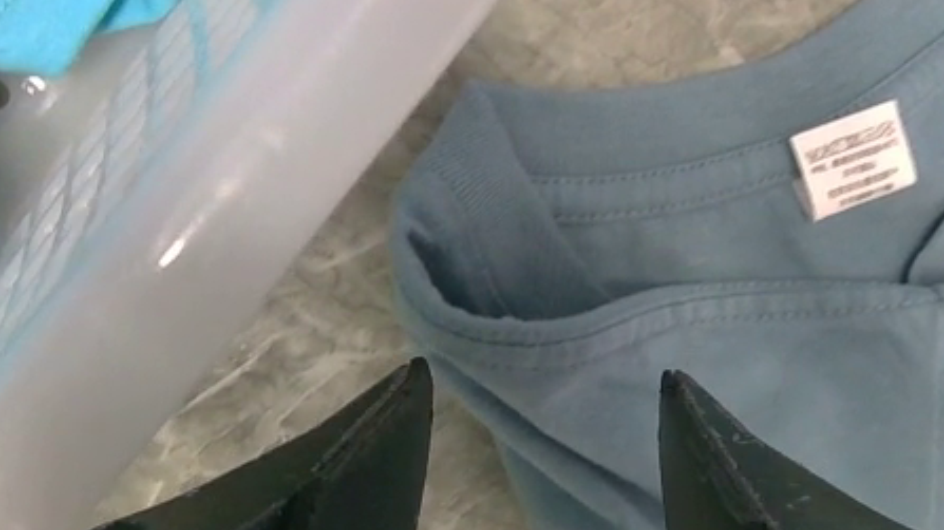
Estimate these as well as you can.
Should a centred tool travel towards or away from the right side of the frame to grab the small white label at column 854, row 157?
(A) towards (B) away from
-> (A)
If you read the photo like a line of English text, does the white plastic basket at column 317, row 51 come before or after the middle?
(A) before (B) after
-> (A)
